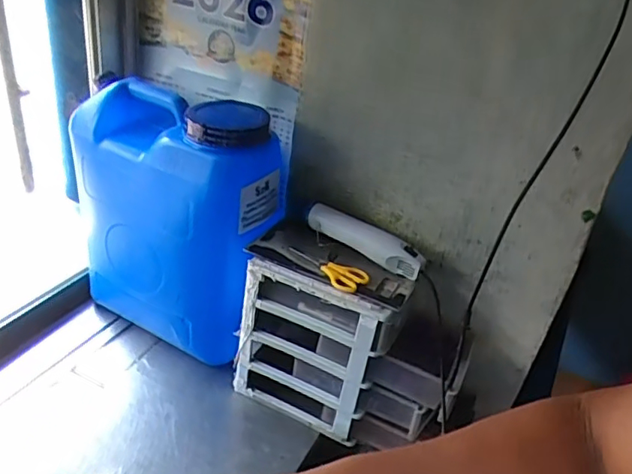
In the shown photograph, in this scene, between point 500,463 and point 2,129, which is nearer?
point 500,463

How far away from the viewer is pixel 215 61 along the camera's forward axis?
3.117 feet

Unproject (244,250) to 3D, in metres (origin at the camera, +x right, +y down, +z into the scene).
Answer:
(-0.108, 0.020, 0.839)

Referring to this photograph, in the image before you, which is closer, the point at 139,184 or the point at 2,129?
the point at 139,184

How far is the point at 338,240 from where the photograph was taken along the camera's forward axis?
0.863 m

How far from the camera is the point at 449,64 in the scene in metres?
0.761

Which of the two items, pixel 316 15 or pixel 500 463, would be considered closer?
pixel 500 463

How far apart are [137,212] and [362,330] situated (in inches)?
15.48

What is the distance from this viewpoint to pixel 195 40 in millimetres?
950

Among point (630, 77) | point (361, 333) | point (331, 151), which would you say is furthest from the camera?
point (331, 151)

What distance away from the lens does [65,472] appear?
0.800 m

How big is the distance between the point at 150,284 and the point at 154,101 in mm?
297

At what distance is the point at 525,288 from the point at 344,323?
0.271 metres

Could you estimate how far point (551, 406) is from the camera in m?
0.383

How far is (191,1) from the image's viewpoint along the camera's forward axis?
927 millimetres

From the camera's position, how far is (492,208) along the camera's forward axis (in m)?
0.781

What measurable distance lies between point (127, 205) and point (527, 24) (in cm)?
62.1

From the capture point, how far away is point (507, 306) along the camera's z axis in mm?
833

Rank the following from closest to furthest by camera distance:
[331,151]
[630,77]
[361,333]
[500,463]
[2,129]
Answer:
1. [500,463]
2. [630,77]
3. [361,333]
4. [331,151]
5. [2,129]

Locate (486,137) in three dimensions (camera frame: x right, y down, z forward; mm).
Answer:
(225, -131, 738)

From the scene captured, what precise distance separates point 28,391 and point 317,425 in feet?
1.555

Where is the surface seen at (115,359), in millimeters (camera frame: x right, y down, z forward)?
(-359, 219, 999)

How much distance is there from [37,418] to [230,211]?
0.444m
